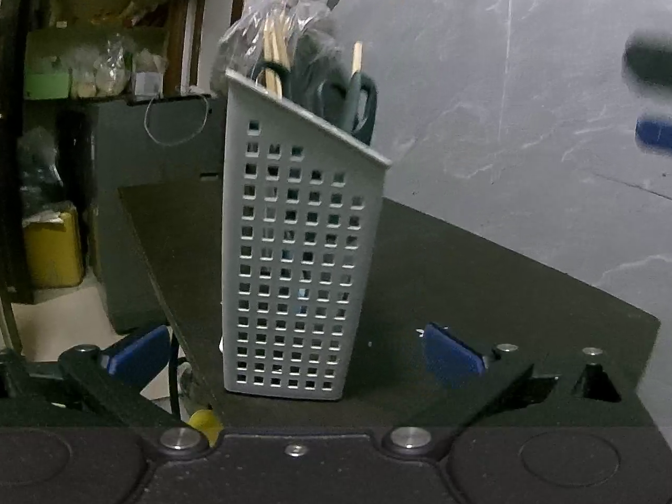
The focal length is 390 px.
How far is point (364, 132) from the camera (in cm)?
22.9
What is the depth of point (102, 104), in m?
1.149
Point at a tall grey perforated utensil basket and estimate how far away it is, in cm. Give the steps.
Location: (302, 196)
Edges: (222, 233), (374, 239)
Span in the image = √((374 - 222)² + (239 - 233)²) = 152 px
Real span ≈ 7.4 cm
Distance = focal length · real span / span in the image = 390 · 7.4 / 152 = 19.0 cm
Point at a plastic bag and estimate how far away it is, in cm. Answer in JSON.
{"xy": [42, 189], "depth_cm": 152.9}
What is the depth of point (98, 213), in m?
1.247
